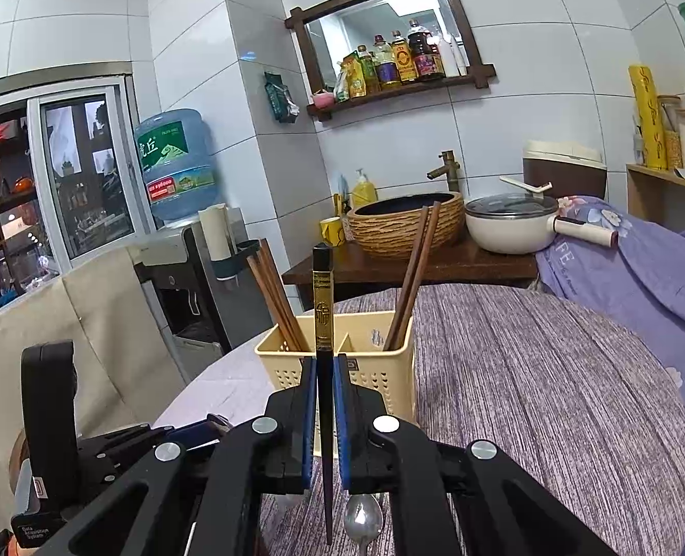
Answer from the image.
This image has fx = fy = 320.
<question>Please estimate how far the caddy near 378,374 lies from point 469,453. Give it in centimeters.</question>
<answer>About 18.8 cm</answer>
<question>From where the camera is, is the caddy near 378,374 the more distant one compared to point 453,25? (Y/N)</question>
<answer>N</answer>
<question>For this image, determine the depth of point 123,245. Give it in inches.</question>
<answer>About 39.8 in</answer>
